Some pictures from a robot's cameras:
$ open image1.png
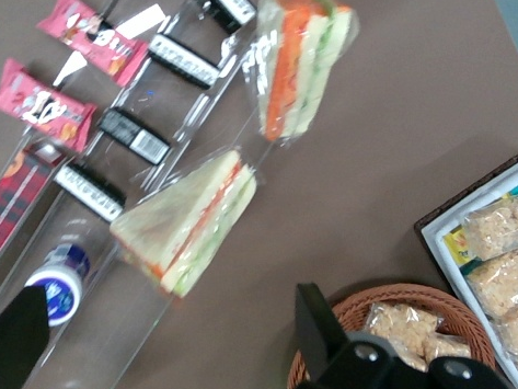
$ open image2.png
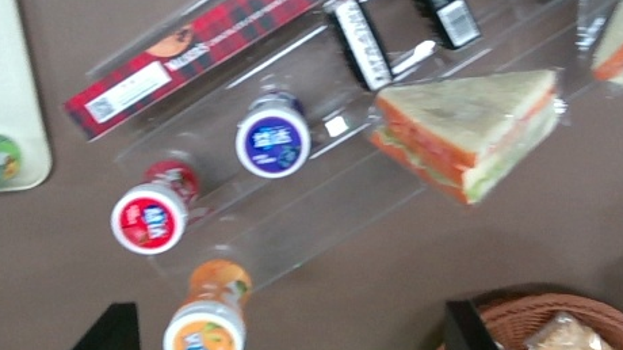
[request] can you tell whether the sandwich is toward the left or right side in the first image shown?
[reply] left
